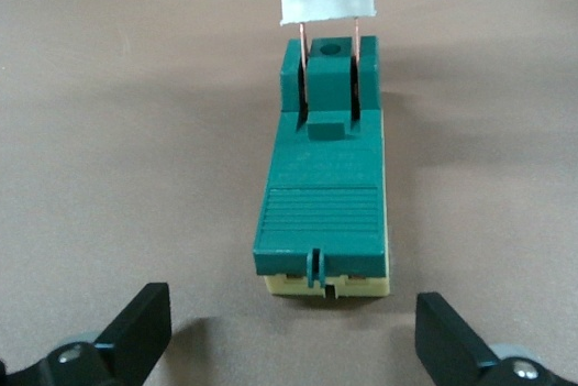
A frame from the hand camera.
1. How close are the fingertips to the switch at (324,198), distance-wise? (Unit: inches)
2.0
